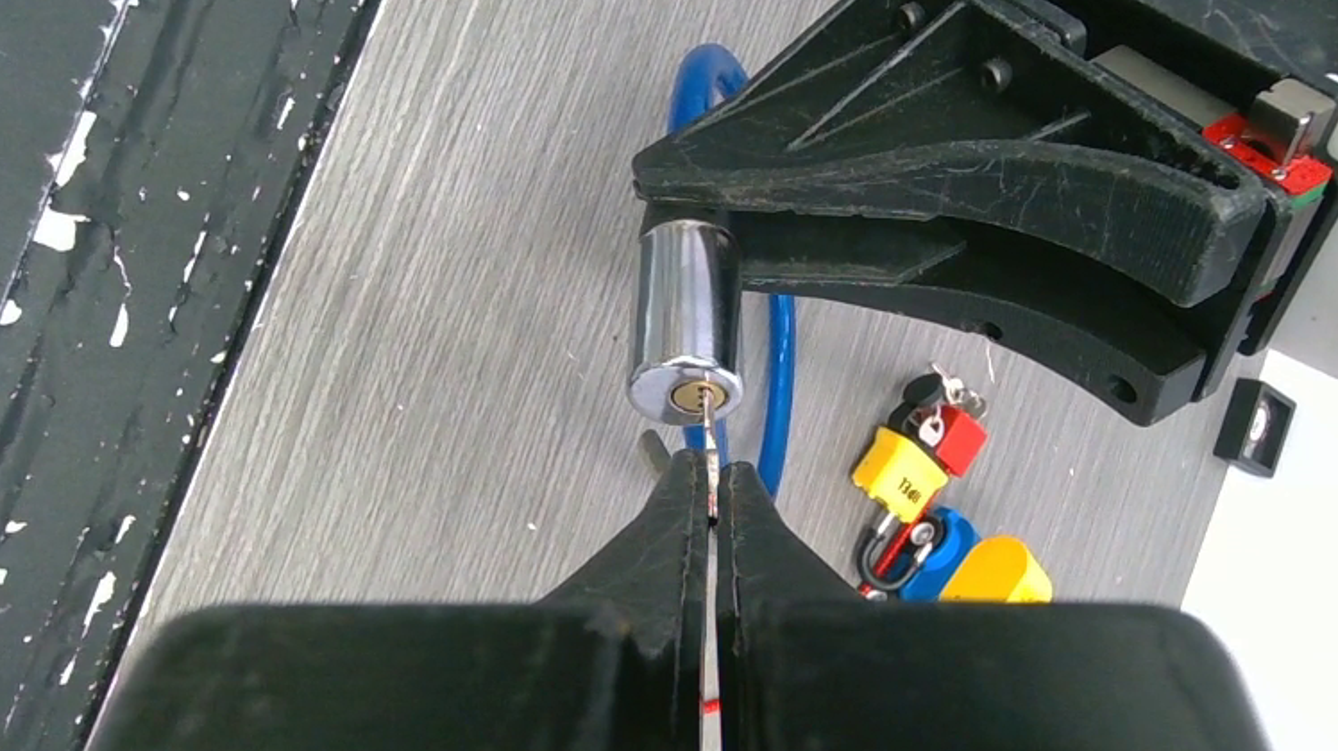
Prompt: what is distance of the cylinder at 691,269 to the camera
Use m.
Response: 0.165 m, roughly.

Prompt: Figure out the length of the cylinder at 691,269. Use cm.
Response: About 4.6 cm.

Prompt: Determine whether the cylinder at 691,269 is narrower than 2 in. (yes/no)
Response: yes

